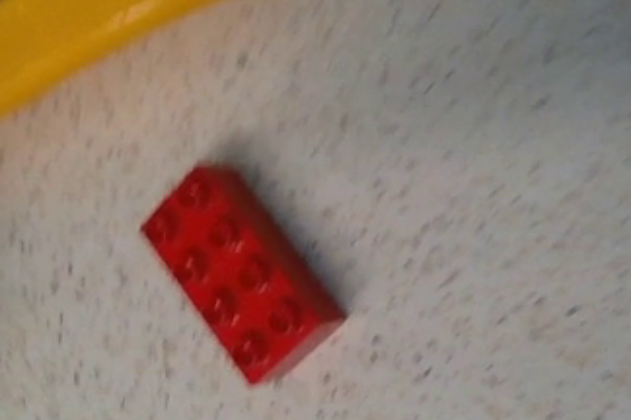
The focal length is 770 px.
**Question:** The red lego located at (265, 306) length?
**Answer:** 2.5 in or so.

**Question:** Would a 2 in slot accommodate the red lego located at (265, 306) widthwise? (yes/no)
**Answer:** Yes.

